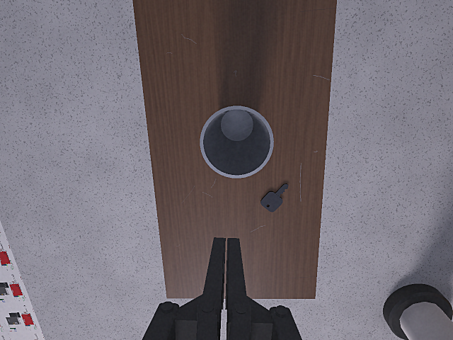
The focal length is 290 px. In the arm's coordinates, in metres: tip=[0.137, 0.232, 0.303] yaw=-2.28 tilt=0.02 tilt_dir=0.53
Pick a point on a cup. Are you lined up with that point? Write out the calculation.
Cup: pixel (236, 142)
Going straight down, the gripper lands at: (232, 154)
Error right in the picture ≈ 0.005 m
Error up in the picture ≈ 0.019 m
Picture right, in the arm's axes = (cos(yaw), sin(yaw)) = (cos(-2.28), sin(-2.28)) = (-0.651, -0.759)
Picture up, in the arm's axes = (-sin(yaw), cos(yaw)) = (0.759, -0.651)
Move = error right · picture right + error up · picture up = 0.005 · (-0.651, -0.759) + 0.019 · (0.759, -0.651) = (0.011, -0.016) m
Goal = tip + move = (0.137, 0.232) + (0.011, -0.016) = (0.148, 0.216) m
Length of the move = √(0.011² + (-0.016)²) = 0.019 m
Lined up (within 0.02 m)? 0.019 < 0.02, so yes
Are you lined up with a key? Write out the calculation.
Key: pixel (273, 198)
Going straight down, the gripper lands at: (232, 154)
Error right in the picture ≈ 0.057 m
Error up in the picture ≈ -0.058 m
Picture right, in the arm's axes = (cos(yaw), sin(yaw)) = (cos(-2.28), sin(-2.28)) = (-0.651, -0.759)
Picture up, in the arm's axes = (-sin(yaw), cos(yaw)) = (0.759, -0.651)
Move = error right · picture right + error up · picture up = 0.057 · (-0.651, -0.759) + (-0.058) · (0.759, -0.651) = (-0.081, -0.006) m
Goal = tip + move = (0.137, 0.232) + (-0.081, -0.006) = (0.056, 0.226) m
Length of the move = √((-0.081)² + (-0.006)²) = 0.081 m
Lined up (within 0.02 m)? 0.081 ≥ 0.02, so no
